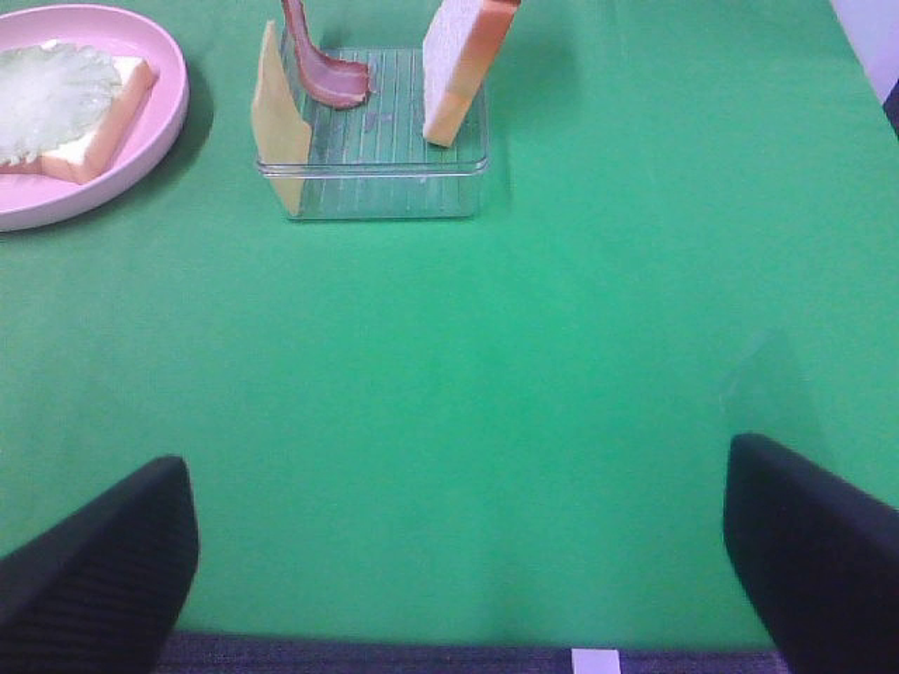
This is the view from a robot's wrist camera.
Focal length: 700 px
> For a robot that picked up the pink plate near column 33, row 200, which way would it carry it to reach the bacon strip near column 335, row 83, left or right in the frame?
right
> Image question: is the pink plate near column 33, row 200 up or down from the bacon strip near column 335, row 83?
down
